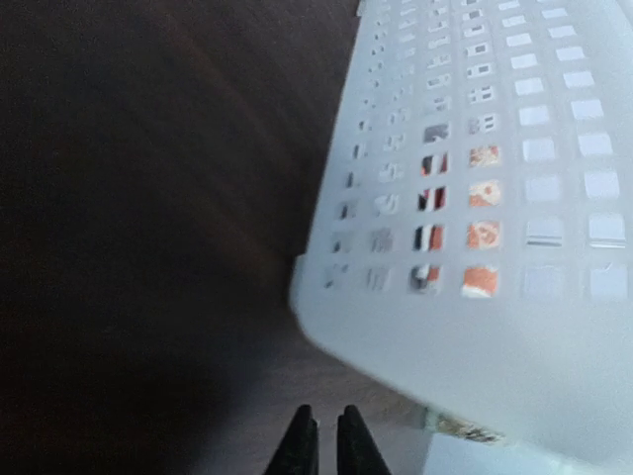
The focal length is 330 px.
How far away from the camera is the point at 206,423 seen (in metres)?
0.079

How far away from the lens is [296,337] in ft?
0.383

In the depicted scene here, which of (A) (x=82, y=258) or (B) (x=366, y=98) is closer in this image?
(A) (x=82, y=258)

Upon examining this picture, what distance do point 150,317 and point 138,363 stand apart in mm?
11

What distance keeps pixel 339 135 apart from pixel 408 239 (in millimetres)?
55

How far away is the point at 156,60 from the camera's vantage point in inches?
2.36

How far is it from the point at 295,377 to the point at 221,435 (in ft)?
0.129

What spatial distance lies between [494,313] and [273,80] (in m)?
0.092

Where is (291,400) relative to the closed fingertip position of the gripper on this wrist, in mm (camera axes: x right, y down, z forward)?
(-14, 4, 22)

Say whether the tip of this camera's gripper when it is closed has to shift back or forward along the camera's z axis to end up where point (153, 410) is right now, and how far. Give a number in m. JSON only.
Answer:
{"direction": "back", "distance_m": 0.029}

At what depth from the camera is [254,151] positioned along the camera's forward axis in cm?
9.2

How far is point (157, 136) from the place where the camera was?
0.209ft

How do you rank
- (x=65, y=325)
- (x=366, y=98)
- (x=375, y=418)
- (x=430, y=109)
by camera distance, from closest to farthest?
1. (x=65, y=325)
2. (x=430, y=109)
3. (x=366, y=98)
4. (x=375, y=418)

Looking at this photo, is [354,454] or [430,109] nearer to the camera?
[354,454]

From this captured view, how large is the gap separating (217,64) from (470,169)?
7.2 centimetres

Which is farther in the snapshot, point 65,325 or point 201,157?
point 201,157

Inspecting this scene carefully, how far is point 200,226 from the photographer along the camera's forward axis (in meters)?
0.077

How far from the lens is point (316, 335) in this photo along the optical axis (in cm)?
9.9

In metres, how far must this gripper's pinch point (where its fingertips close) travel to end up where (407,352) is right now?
0.037

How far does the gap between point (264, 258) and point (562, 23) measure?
0.120 m

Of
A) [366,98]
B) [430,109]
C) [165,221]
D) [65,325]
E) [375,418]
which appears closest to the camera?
[65,325]

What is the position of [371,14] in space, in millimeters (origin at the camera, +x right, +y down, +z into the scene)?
(23, -115, 136)

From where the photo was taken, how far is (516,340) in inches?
2.38

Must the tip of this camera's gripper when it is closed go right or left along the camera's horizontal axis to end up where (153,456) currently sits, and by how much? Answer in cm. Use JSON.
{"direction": "left", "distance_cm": 4.3}

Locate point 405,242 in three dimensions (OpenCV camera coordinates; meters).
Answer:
(0.021, -0.001, 0.087)

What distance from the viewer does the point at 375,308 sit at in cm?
8.8

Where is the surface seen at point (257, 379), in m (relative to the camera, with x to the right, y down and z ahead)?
(-0.021, 0.042, 0.098)
